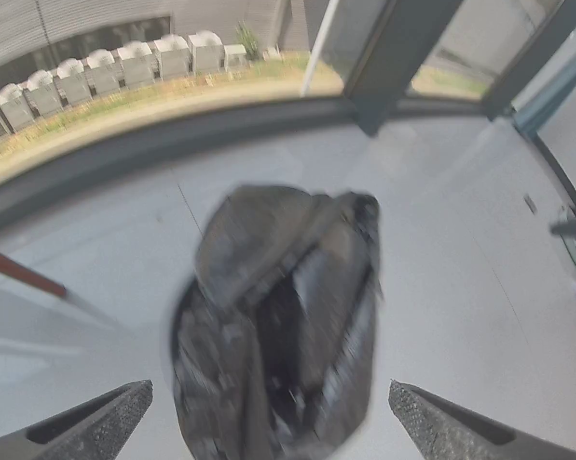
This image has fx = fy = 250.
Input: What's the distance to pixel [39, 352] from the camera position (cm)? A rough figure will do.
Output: 29 centimetres
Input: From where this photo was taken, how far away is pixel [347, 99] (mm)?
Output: 851 millimetres
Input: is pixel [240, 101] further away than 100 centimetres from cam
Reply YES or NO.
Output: NO
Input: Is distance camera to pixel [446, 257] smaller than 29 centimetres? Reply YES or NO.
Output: NO
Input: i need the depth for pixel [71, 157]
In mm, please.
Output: 460 millimetres
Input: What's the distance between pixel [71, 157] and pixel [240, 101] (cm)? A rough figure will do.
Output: 47 centimetres
